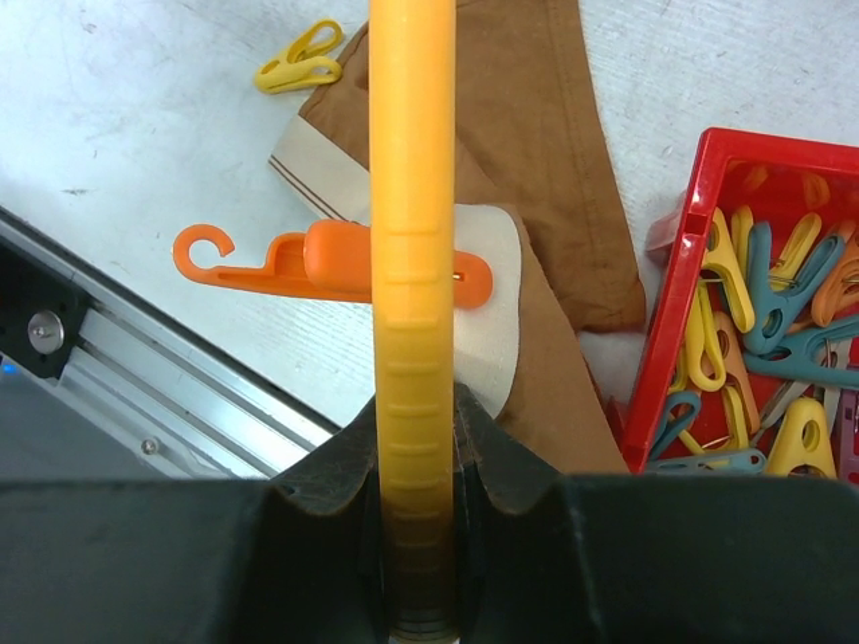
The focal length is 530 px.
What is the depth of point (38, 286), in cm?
35.4
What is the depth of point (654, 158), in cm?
26.2
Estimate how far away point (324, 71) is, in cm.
28.8
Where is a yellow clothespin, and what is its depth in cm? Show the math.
Pixel: (297, 66)
Opposite edges: (274, 93), (343, 38)
Size in pixels = √((343 - 274)² + (93 - 38)²) = 88 px
Physical size ≈ 5.0 cm
Depth = focal length × physical size / size in pixels = 530 × 5.0 / 88 = 30.1 cm
